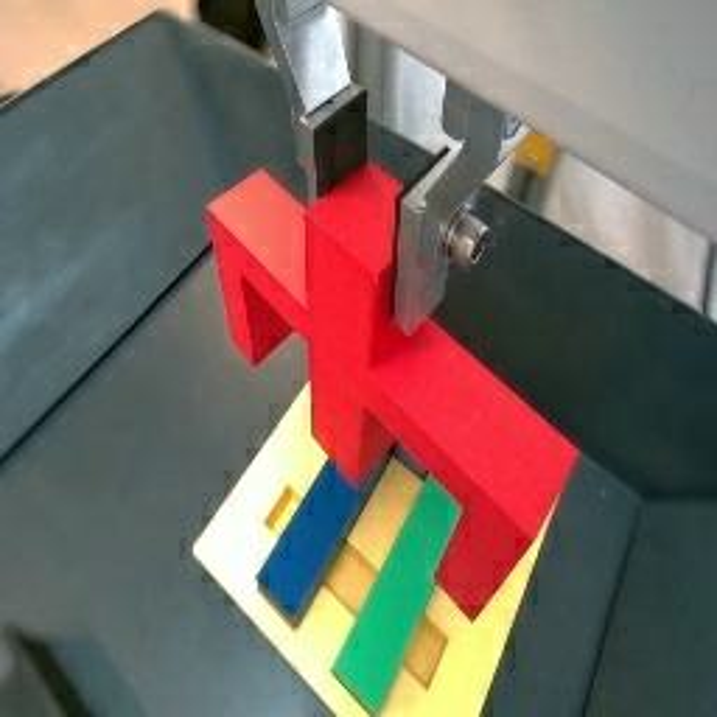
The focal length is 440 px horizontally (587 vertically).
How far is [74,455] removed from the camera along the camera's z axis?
446 mm

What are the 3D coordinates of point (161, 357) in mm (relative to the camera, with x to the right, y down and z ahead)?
(-216, -1, 498)

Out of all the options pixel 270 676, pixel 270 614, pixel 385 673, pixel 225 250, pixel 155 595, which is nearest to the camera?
pixel 225 250

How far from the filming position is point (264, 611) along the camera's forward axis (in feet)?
1.096

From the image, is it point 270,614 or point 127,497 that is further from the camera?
point 127,497

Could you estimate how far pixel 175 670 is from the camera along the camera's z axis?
363 millimetres

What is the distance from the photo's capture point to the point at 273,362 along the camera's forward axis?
49.6cm

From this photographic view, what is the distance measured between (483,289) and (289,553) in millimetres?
265

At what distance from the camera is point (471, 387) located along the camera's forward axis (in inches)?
5.93

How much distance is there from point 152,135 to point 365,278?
0.500 metres

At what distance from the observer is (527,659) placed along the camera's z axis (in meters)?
0.369

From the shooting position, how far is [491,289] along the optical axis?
0.431 metres

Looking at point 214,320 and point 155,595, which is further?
point 214,320

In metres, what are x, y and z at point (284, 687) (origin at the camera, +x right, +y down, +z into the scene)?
(-0.055, 0.205, 0.359)

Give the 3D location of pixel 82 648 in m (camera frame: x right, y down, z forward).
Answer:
(-0.229, 0.187, 0.370)

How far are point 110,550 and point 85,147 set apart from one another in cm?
33.2

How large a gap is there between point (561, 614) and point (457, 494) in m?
0.315

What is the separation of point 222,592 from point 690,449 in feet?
1.391

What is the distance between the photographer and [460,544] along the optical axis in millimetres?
159

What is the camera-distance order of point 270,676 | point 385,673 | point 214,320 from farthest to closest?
point 214,320 → point 270,676 → point 385,673

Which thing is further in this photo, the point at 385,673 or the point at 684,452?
the point at 684,452

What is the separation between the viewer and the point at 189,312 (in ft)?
1.725
